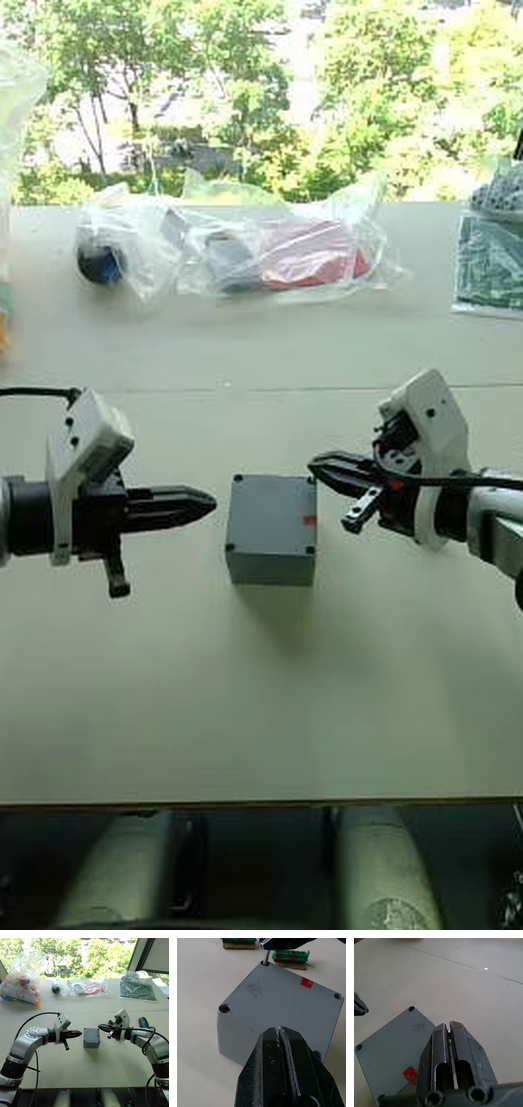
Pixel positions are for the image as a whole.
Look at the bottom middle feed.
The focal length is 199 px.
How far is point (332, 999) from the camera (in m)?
0.152
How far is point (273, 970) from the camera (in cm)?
16.1
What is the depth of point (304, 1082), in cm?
5.9
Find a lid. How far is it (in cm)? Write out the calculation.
Location: (285, 994)
Opposite edges: (236, 989), (335, 1024)
Apparent span = √((335 − 236)² + (1024 − 989)²) = 105 px
Physical span ≈ 7.5 cm
Distance from the camera = focal length × physical span / apparent span = 199 × 7.5 / 105 = 14.2 cm
